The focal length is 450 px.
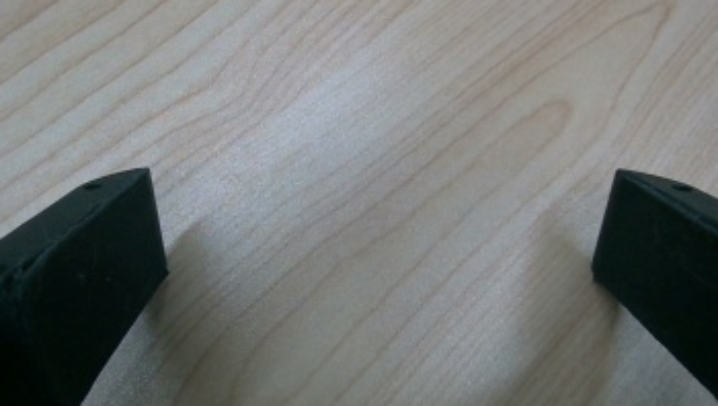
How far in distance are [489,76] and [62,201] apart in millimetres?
98

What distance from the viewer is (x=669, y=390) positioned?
8.8cm

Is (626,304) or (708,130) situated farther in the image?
(708,130)

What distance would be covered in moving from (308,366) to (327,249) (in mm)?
24

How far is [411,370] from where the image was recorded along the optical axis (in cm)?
8.8

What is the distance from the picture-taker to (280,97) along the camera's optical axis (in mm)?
111

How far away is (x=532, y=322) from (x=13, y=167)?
0.399 ft

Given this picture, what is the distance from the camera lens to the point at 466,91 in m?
0.113

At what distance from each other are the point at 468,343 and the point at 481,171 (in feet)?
0.128

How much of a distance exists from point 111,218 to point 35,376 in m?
0.023

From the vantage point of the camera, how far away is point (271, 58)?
0.115m

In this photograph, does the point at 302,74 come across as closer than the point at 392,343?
No

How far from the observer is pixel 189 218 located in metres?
0.099

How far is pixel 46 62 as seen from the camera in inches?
4.45

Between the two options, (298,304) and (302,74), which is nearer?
(298,304)

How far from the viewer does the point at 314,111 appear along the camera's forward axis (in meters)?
0.109

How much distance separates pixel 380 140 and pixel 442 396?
5.8 centimetres

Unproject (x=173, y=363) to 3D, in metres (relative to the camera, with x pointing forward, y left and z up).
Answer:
(0.087, 0.037, -0.032)

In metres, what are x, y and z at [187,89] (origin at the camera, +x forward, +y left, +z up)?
(0.111, 0.043, 0.029)

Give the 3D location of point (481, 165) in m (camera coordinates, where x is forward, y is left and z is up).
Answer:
(0.105, -0.029, 0.009)

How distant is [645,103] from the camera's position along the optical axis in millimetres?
113
